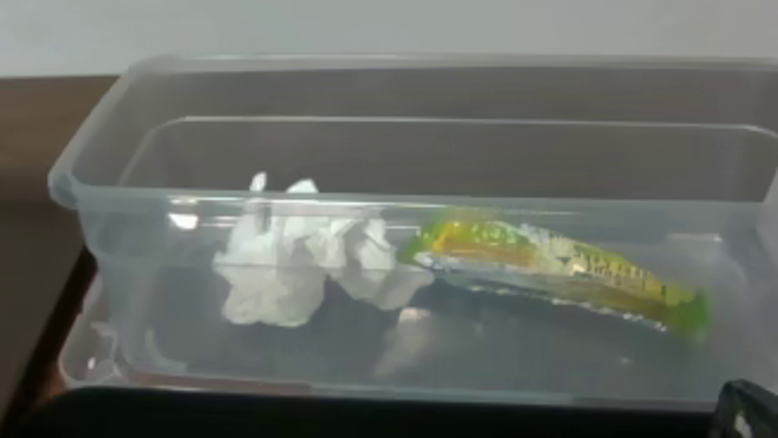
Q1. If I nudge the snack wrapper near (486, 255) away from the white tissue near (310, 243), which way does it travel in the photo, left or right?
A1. right

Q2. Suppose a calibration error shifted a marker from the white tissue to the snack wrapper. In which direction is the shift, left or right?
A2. right

